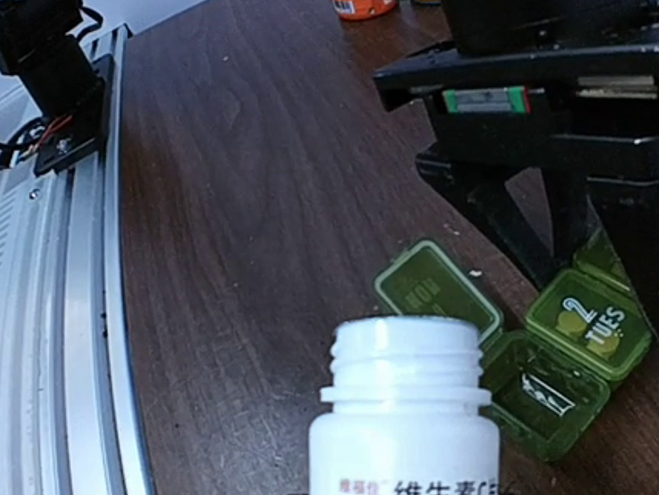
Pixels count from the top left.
Query: Point <11, 108> — depth?
Result: about 54.1 centimetres
Query: Distance from point <616, 231> to point <39, 154>?
Result: about 43.9 centimetres
Query: Does point <635, 362> or point <39, 154> sit farther from the camera?
Result: point <39, 154>
Query: Depth reading at point <616, 231>?
Result: about 10.5 centimetres
